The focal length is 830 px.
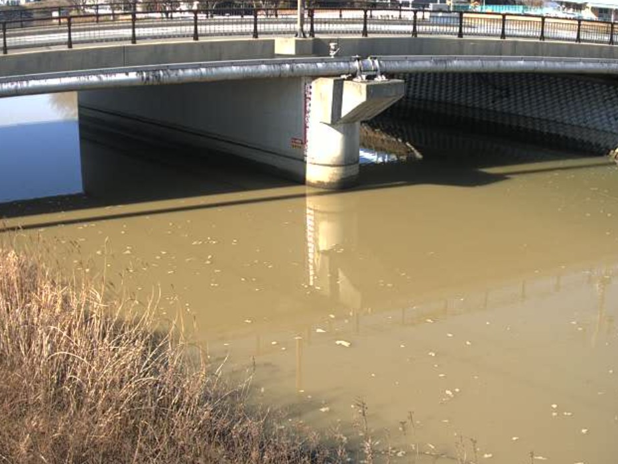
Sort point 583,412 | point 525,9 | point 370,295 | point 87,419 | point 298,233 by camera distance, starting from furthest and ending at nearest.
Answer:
point 525,9, point 298,233, point 370,295, point 583,412, point 87,419

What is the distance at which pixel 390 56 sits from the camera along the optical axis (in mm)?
19231

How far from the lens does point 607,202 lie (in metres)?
19.2

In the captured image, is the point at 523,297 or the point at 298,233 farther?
the point at 298,233

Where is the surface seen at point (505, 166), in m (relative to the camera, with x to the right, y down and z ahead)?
(5.43, -1.81, 22.77)

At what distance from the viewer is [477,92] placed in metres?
30.1

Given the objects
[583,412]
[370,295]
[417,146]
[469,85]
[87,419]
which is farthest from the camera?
[469,85]

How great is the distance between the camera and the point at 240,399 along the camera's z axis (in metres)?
8.33

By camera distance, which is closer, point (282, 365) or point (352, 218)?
point (282, 365)

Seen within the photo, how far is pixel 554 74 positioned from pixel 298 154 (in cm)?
1108

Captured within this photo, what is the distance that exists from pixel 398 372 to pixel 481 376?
949 mm

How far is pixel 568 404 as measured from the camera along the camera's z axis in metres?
8.94

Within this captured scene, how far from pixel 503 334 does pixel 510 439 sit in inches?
114

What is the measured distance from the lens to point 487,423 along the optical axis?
8449 mm

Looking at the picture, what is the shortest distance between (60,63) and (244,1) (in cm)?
2859

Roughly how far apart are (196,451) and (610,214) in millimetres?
14111

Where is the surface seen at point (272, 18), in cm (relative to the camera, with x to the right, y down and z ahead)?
(-119, -688, 2667)

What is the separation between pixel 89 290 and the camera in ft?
26.7

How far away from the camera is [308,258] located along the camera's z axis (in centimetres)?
1453

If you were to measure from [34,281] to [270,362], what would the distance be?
289 cm

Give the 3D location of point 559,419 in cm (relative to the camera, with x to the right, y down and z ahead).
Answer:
(261, 196, 860)

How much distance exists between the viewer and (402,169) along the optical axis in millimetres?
21761
